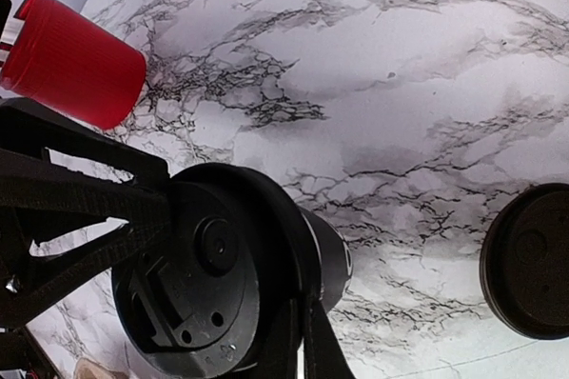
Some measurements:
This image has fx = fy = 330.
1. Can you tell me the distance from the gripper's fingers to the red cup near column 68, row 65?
I estimate 301 millimeters.
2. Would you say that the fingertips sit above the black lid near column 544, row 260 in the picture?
No.
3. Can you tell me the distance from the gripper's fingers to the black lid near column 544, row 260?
I estimate 131 millimeters.
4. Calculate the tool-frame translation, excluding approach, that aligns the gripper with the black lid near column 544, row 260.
It's 126 millimeters to the right and 20 millimeters down in the gripper's frame.
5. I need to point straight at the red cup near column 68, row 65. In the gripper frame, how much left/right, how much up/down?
The in-plane displacement from the gripper axis to the red cup near column 68, row 65 amounts to 217 millimeters to the left and 47 millimeters up.
